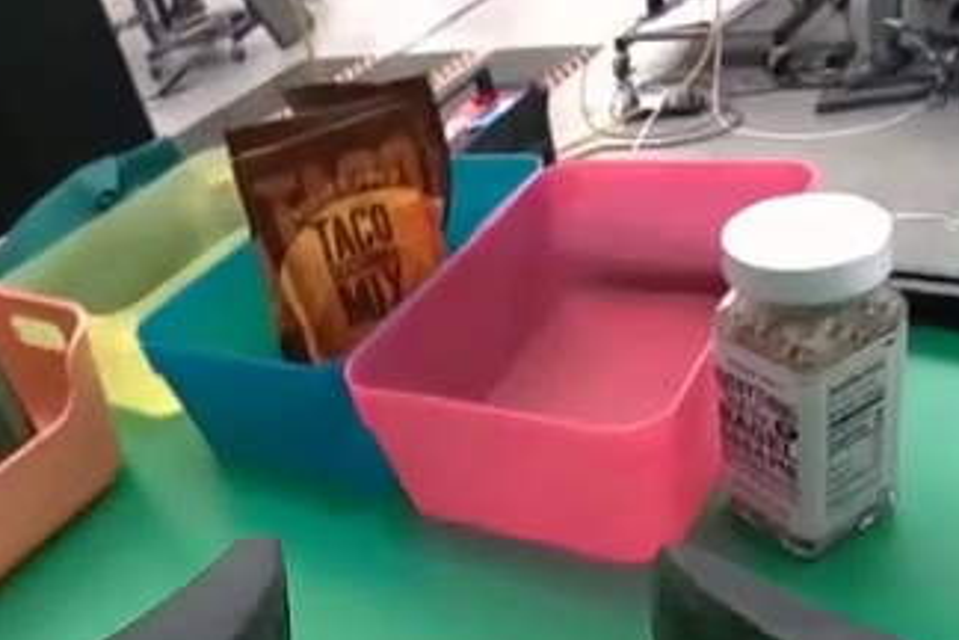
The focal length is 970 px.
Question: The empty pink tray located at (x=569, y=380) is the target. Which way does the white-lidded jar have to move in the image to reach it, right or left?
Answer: Left

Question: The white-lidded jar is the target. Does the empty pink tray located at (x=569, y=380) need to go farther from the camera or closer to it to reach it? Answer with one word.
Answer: Closer

